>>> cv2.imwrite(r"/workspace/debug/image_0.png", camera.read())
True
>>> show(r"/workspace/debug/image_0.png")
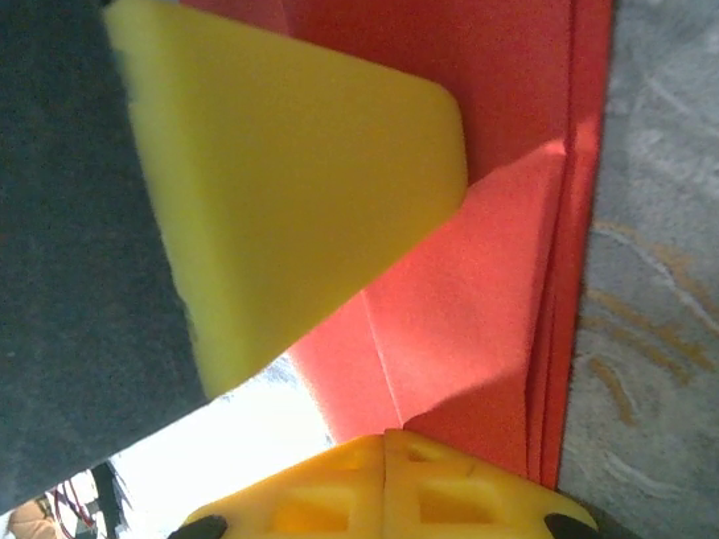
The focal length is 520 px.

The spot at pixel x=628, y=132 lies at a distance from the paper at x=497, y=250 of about 2.1 centimeters.
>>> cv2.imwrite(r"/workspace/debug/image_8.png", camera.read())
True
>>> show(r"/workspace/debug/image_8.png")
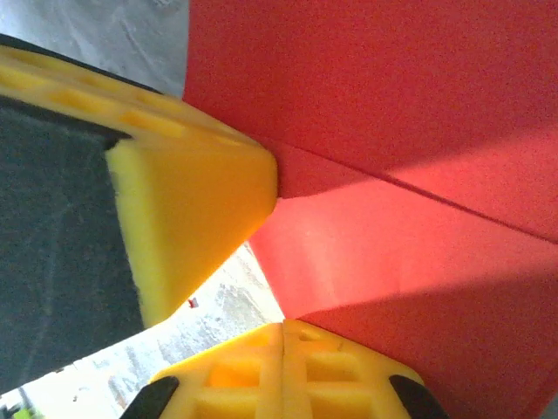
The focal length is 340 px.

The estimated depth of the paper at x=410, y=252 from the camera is 6.4 centimeters.
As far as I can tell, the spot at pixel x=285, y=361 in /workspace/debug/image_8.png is 6.9 centimeters from the camera.
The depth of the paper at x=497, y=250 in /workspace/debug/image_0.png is 6.6 centimeters.
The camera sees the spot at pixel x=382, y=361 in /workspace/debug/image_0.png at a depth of 9.0 centimeters.
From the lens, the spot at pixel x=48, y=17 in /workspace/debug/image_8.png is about 14.8 centimeters away.
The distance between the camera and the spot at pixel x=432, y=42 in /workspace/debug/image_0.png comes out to 6.5 centimeters.
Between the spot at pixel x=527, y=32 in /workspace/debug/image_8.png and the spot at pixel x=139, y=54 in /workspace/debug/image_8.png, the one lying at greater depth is the spot at pixel x=139, y=54 in /workspace/debug/image_8.png.
